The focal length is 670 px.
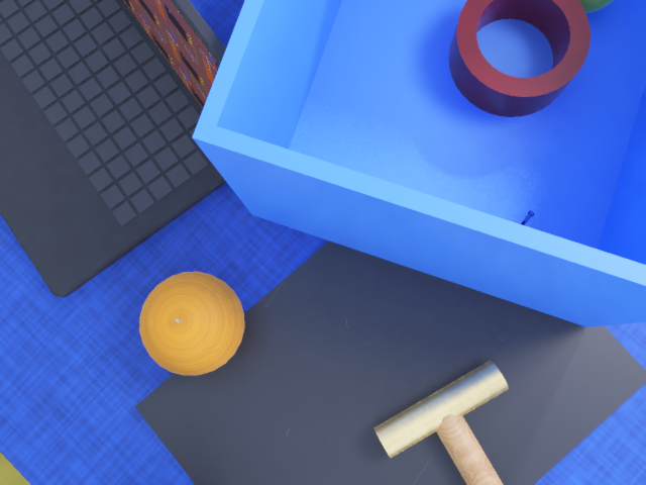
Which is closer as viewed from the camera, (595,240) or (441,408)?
(441,408)

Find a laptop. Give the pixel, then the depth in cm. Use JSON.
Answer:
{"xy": [100, 127], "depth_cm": 59.6}

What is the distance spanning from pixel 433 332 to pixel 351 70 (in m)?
0.24

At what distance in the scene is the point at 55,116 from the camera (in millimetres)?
599

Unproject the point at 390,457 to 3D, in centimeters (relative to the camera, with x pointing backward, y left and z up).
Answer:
(-53.2, -5.3, -17.1)

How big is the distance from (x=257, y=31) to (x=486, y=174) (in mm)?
270

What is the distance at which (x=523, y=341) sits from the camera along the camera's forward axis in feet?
1.84

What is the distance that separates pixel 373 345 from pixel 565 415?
0.547 ft

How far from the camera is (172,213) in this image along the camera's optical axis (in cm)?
58.1

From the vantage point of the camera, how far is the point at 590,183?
575 mm

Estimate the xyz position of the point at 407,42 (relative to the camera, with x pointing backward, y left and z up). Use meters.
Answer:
(-0.603, -0.076, 0.180)

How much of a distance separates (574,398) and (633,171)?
19.1 cm

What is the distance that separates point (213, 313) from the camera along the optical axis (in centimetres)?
50.6

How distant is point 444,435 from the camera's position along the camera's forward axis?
0.53 metres

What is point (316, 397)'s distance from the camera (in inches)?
22.10

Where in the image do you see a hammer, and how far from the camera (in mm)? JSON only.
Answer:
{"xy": [449, 422], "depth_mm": 528}

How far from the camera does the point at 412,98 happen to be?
0.59 metres

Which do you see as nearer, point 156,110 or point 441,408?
point 441,408
